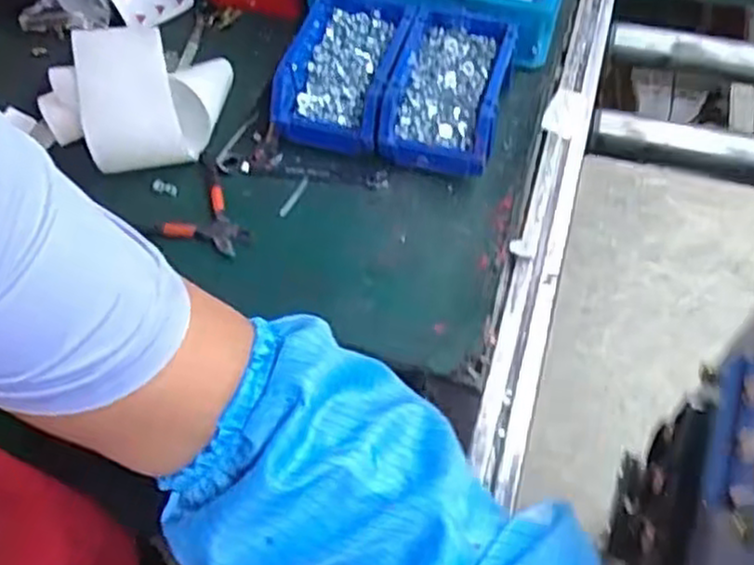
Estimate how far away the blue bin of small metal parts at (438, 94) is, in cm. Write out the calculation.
Edges: (465, 13), (424, 171)
Physical size: about 15.8 cm
Apparent size = sqrt((465 - 424)^2 + (171 - 13)^2) = 163 px
Focal length: about 740 px
Distance from the camera = focal length * physical size / apparent size = 740 * 15.8 / 163 = 71.7 cm
